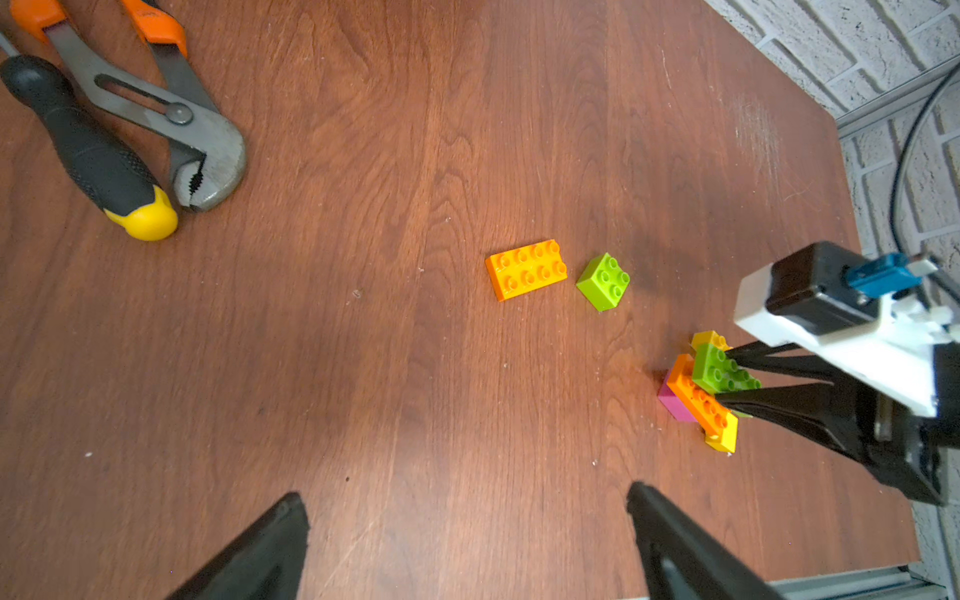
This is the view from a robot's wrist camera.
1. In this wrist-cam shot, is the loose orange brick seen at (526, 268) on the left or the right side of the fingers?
right
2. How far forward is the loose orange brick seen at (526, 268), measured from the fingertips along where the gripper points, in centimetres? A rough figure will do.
18 cm
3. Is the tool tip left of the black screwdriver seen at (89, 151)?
no
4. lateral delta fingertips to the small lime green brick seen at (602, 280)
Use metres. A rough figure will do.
right 0.11 m
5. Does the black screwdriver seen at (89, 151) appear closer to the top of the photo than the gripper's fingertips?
yes
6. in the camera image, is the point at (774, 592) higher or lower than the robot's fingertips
lower
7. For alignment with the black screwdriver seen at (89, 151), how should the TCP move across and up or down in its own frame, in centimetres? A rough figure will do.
left 17 cm, up 8 cm
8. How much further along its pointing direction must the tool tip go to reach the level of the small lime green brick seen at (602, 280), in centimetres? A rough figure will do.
19 cm
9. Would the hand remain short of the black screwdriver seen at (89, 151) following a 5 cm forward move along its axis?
yes
